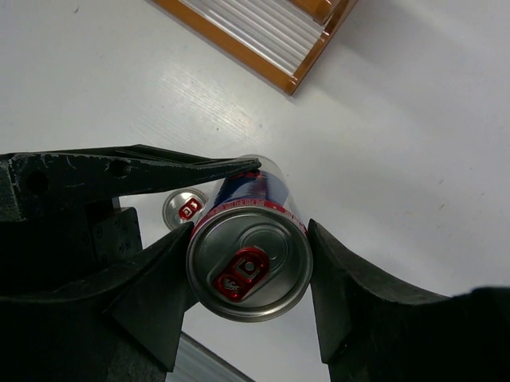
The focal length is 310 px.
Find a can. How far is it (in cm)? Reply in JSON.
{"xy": [250, 260], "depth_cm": 12.2}
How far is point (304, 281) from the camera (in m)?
0.127
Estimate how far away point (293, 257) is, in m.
0.126
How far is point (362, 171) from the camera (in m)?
0.454
